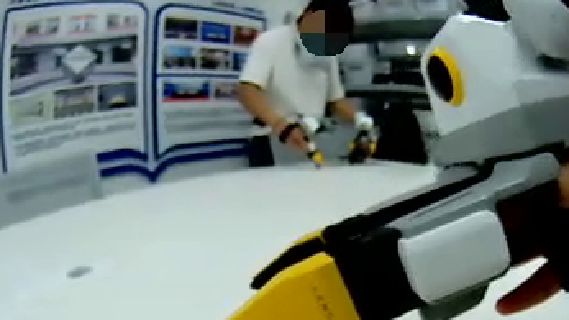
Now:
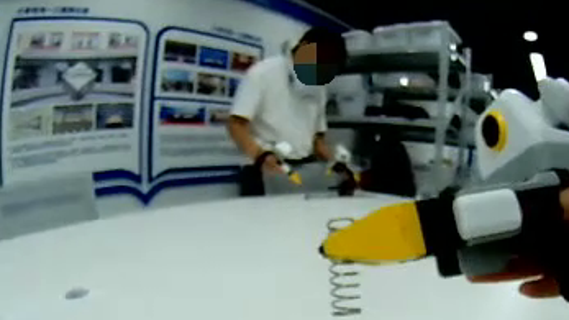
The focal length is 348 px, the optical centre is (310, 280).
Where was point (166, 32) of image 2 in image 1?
[165, 9]
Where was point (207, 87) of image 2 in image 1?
[210, 62]
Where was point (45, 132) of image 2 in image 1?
[47, 117]
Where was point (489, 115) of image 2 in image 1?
moved
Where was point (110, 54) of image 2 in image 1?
[109, 36]
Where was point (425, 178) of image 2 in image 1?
[436, 145]
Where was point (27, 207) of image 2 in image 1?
[30, 192]
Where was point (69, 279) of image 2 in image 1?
[72, 260]
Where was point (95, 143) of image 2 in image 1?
[100, 124]
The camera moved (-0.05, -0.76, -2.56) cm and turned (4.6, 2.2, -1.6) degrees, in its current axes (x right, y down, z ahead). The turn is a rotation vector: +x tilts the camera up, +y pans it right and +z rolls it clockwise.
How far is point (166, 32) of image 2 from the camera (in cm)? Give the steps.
Same point in image 1: (165, 9)
Lens distortion: too large to triangulate
Estimated depth: about 176.2 cm
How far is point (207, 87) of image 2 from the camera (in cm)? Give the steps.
Same point in image 1: (210, 62)
Lens distortion: too large to triangulate
Estimated depth: about 218.1 cm
